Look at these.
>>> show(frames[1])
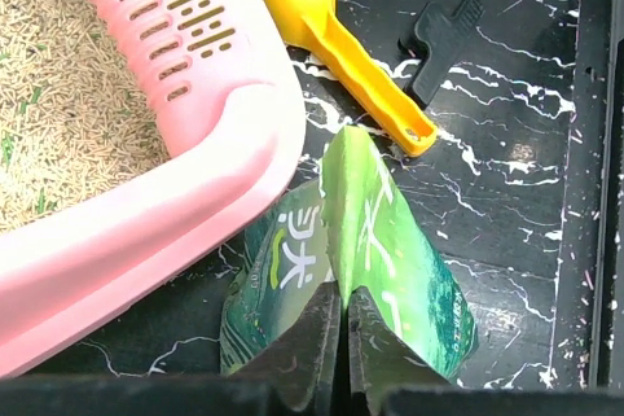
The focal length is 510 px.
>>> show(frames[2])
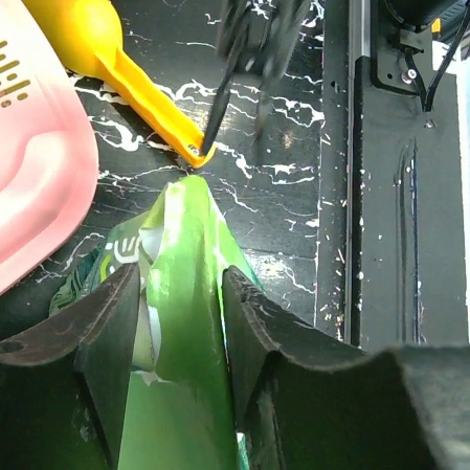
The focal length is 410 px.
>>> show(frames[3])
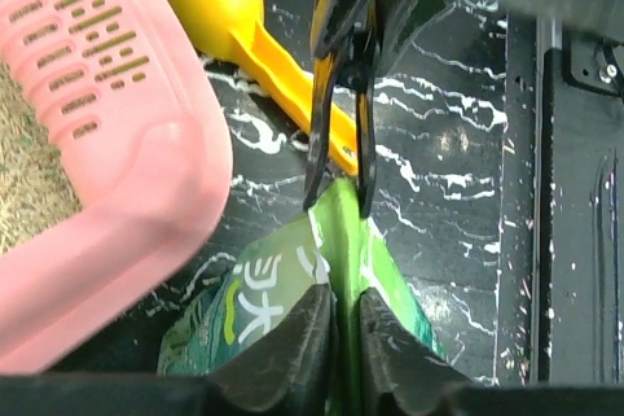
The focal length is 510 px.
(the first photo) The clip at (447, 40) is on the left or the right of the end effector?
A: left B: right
B: right
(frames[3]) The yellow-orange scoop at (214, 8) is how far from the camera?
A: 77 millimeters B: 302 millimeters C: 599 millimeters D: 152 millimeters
B: 302 millimeters
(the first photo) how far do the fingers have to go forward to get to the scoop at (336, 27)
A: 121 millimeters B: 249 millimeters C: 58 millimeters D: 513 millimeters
B: 249 millimeters
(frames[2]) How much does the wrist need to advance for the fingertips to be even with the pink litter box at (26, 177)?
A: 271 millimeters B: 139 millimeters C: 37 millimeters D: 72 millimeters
D: 72 millimeters
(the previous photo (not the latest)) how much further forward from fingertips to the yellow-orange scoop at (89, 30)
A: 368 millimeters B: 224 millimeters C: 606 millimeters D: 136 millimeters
B: 224 millimeters
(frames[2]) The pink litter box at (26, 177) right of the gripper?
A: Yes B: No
B: No
